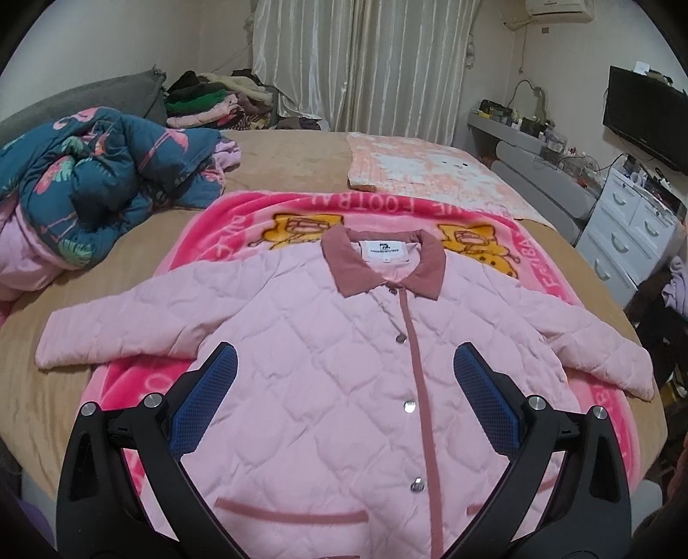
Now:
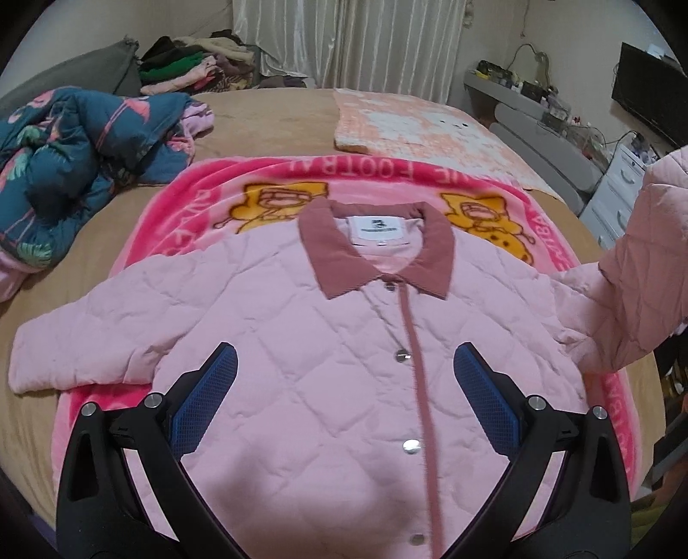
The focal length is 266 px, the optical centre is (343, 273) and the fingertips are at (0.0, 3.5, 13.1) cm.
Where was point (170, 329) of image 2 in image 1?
[218, 313]
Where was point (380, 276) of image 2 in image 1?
[385, 283]
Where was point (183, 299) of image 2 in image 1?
[229, 292]
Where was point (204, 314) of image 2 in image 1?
[246, 304]
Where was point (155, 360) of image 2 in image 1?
[202, 336]
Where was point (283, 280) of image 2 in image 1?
[309, 283]
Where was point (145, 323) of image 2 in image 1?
[196, 307]
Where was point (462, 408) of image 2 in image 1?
[451, 378]
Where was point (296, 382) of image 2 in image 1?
[318, 354]
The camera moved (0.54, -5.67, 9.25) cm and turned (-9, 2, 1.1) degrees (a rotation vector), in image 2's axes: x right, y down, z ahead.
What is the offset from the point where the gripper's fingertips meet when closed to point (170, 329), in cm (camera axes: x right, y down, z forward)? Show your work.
Match in image 1: (218, 313)
Lens distortion: too large to triangulate
Estimated depth ≈ 24.5 cm
Right of the camera ≈ -19.2 cm
Down from the camera ≈ 6.3 cm
Offset = (right, down, depth) - fingertips = (-19.2, 6.3, 24.5) - (0.0, 3.5, 13.1) = (-19.2, 2.8, 11.4) cm
Would the fingertips close on that exact spot? no
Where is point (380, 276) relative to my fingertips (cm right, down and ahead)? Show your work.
Match in image 1: (385, 283)
Lens distortion: small
With the camera's turn undone = (385, 283) rotated by (9, -2, -1.1) degrees = (376, 240)
Shift in y = 240 - 276 = -36 px
Pixels from centre = 240 - 273 = -33 px
Depth = (focal length × move down - pixels from centre × move ahead) / shift = (266 × (-5.67) - (-33) × 9.25) / (-36) = (-1508.22 - (-305.25)) / (-36) = -1202.97 / (-36) = 33.4 cm
Right of the camera = (x - centre x) × depth / focal length = (380 - 343) × 33.4 / 266 = 4.6 cm
Down from the camera = (y - centre y) × depth / focal length = (276 - 273) × 33.4 / 266 = 0.4 cm
Offset = (right, down, depth) - fingertips = (4.6, 0.4, 33.4) - (0.0, 3.5, 13.1) = (4.6, -3.1, 20.3) cm
Would the fingertips close on that exact spot? no
